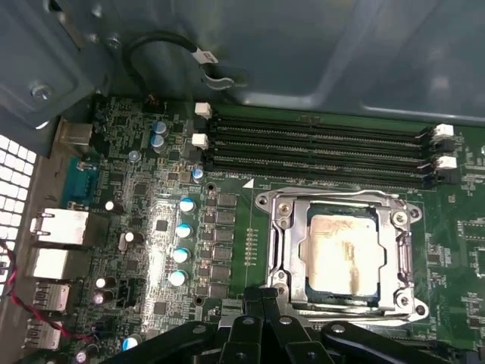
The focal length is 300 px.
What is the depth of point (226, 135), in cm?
18.9
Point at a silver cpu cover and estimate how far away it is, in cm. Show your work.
Location: (341, 262)
Endpoints: (269, 254), (411, 259)
Size in the image = √((411 - 269)² + (259 - 254)²) = 142 px
Physical size ≈ 8.3 cm
Distance = focal length × physical size / size in the image = 300 × 8.3 / 142 = 17.5 cm
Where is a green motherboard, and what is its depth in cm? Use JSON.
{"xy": [150, 185], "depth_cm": 18.4}
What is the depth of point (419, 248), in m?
0.180
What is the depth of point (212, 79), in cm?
17.6
